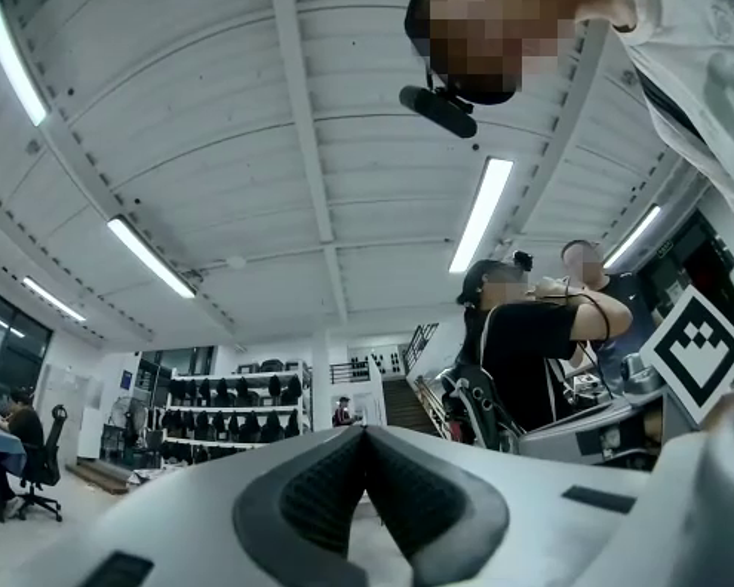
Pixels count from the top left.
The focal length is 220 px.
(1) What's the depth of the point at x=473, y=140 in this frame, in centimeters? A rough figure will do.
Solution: 157 cm.
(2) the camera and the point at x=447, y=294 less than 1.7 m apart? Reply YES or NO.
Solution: NO.
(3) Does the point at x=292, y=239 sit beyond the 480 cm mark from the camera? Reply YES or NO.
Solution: NO.
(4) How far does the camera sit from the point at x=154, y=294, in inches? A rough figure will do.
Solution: 99 in.
